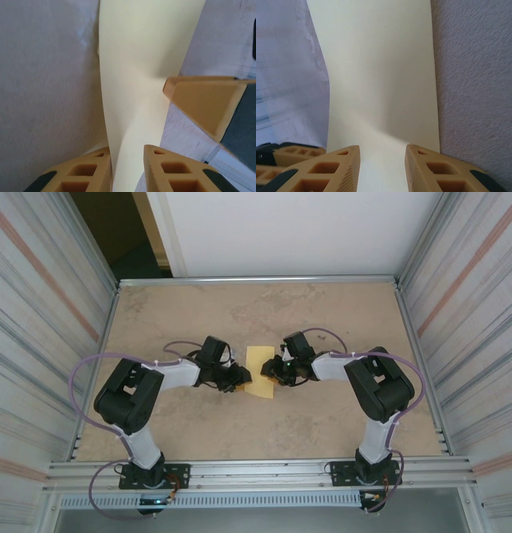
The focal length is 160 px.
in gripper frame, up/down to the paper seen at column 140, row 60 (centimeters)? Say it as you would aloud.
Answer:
up five centimetres
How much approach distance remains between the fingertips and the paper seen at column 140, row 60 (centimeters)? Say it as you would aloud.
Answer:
four centimetres
